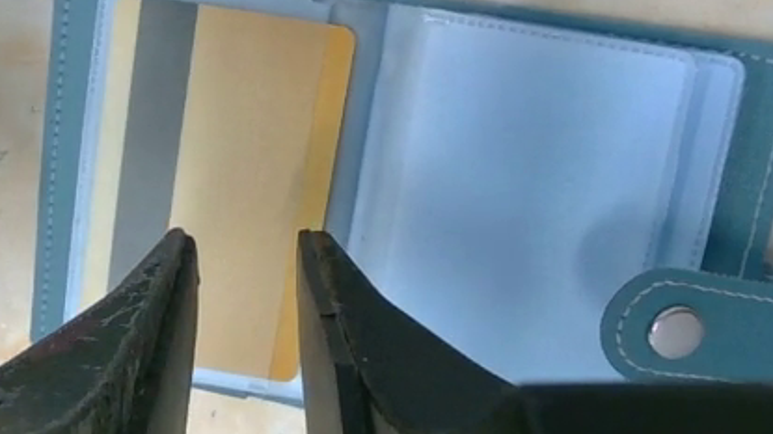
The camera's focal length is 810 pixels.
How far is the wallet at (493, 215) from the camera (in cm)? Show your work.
Physical span ≈ 15.3 cm
Edges: (43, 152), (762, 254)
Span in pixels = √((762 − 43)² + (254 − 152)²) = 726 px
Distance from the camera = focal length × physical span / span in pixels = 810 × 15.3 / 726 = 17.1 cm
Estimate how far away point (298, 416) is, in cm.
20.3
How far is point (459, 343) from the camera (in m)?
0.170
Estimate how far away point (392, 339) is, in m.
0.092
